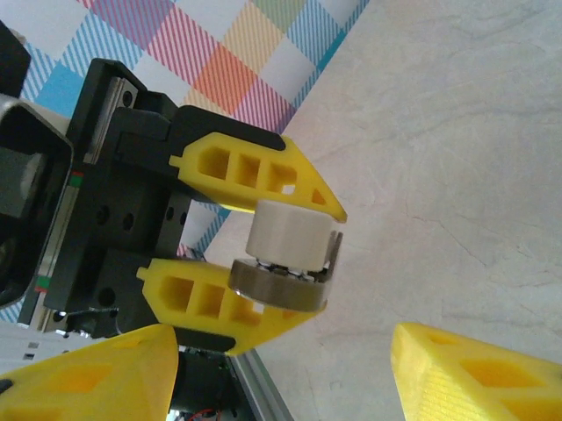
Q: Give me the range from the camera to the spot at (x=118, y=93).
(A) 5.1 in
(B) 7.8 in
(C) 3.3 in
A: (A)
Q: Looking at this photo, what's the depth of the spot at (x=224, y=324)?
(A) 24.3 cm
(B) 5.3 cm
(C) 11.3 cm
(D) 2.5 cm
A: (C)
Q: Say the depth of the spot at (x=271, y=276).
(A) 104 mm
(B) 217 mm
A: (A)
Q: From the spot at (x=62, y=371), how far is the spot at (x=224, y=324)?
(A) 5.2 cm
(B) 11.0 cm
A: (A)
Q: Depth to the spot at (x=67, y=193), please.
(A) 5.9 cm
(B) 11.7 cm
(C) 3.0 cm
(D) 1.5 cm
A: (B)
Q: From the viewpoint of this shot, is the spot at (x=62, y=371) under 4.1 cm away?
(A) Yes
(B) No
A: (B)
